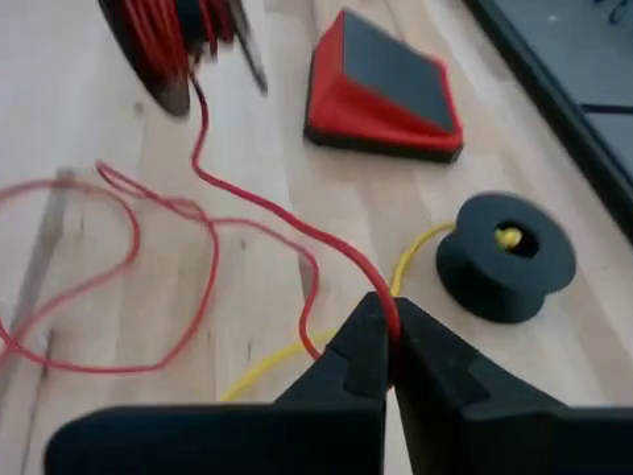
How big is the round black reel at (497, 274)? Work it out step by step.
Physical size ~ 7.0 cm
Endpoints: (473, 313), (538, 209)
Size in pixels = sqrt((538 - 473)**2 + (313 - 209)**2) = 123 px
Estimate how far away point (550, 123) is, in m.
0.36
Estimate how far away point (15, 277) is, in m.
0.20
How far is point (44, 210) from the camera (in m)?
0.23
